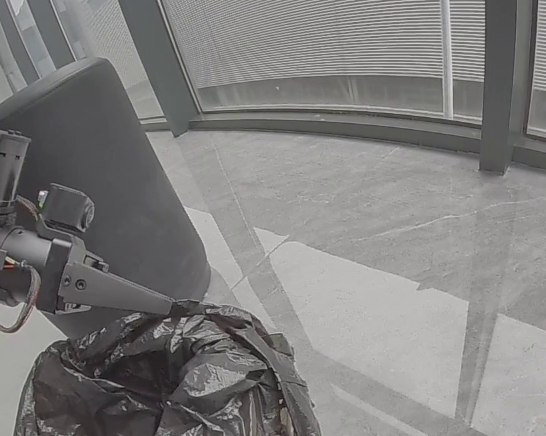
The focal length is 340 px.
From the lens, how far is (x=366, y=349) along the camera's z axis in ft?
1.487

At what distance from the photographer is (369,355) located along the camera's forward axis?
44.4 cm

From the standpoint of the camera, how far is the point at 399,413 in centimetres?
35.6

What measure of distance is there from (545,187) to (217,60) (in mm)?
1340

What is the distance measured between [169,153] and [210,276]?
1.045m

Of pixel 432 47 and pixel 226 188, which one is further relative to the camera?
pixel 226 188

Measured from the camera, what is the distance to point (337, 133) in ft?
3.783

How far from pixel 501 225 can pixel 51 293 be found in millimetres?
681

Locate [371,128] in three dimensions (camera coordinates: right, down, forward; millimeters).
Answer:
(286, -284, 1047)

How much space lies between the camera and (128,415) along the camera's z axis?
0.255m

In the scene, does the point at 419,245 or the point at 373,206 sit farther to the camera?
the point at 373,206

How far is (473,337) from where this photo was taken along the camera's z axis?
40.4cm

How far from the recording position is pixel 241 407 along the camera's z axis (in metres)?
0.180

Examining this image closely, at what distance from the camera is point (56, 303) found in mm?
228

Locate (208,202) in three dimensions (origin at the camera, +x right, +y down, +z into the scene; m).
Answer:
(-0.187, -0.047, 1.039)

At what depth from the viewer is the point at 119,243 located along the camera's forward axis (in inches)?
20.36

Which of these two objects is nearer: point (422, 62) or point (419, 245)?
point (419, 245)

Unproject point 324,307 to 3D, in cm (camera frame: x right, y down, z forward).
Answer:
(8.2, 14.5, 55.0)

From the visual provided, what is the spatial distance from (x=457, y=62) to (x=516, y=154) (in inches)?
10.93

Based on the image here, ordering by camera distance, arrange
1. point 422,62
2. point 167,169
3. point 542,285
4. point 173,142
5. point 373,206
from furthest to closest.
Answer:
point 173,142 → point 167,169 → point 422,62 → point 373,206 → point 542,285

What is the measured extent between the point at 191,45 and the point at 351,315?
1480 millimetres

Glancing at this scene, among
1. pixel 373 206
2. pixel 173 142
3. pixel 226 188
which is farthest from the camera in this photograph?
pixel 173 142

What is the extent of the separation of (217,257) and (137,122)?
1.114 feet
